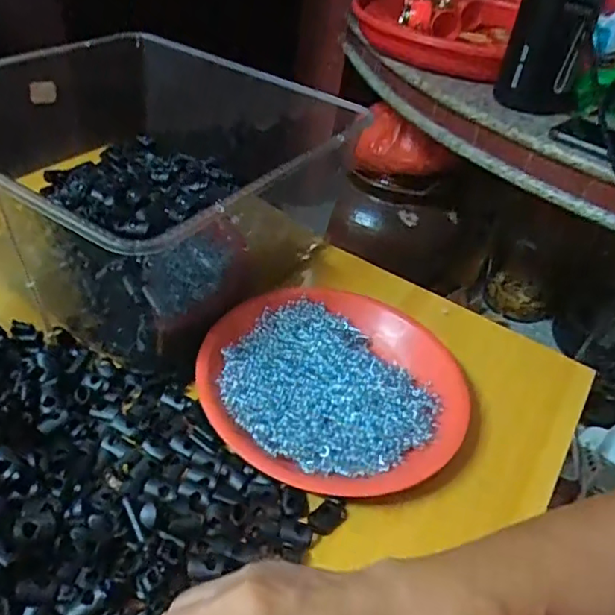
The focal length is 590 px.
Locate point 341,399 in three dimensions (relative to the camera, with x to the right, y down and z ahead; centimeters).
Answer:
(2.4, 6.3, 40.7)

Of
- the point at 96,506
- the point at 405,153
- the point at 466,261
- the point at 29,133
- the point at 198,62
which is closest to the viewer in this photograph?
the point at 96,506

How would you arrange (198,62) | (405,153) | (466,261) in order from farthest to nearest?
(466,261) → (405,153) → (198,62)

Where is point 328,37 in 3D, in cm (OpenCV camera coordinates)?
(3.4, -44.5, 96.1)

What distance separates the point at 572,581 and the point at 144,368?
29.3cm

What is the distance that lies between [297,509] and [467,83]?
2.164 ft

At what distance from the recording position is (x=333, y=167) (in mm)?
1035

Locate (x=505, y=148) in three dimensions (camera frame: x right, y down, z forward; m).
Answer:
(0.241, -0.194, 0.719)

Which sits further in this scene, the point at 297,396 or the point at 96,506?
the point at 297,396

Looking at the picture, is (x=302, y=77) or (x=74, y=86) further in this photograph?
(x=302, y=77)

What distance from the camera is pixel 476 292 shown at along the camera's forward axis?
1.37 meters

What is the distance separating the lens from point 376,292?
23.22 inches

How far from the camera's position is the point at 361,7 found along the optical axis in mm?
813

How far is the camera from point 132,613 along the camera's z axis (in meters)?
0.30

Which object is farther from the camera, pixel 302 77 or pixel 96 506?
pixel 302 77

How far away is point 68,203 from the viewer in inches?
18.88

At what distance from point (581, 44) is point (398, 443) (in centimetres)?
56.8

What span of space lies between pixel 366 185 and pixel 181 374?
73.2cm

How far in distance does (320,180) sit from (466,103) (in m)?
0.36

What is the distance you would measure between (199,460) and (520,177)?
0.55m

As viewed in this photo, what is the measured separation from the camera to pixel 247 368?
0.42 m

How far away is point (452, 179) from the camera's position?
3.529 feet

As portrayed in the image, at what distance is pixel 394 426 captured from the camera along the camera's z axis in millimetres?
402
